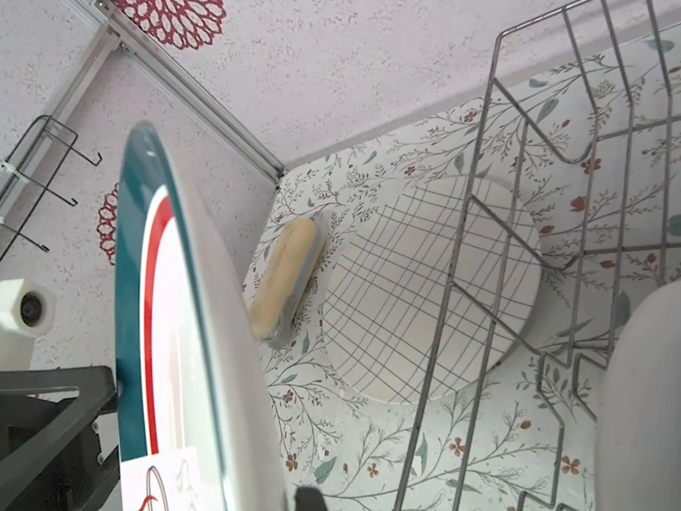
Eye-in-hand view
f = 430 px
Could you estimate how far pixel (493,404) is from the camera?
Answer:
38.1 centimetres
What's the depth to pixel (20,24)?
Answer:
56.3 centimetres
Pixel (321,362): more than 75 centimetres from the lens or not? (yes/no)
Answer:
no
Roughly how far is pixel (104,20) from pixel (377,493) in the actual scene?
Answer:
72.1 centimetres
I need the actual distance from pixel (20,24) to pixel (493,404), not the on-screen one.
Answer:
74.6 centimetres
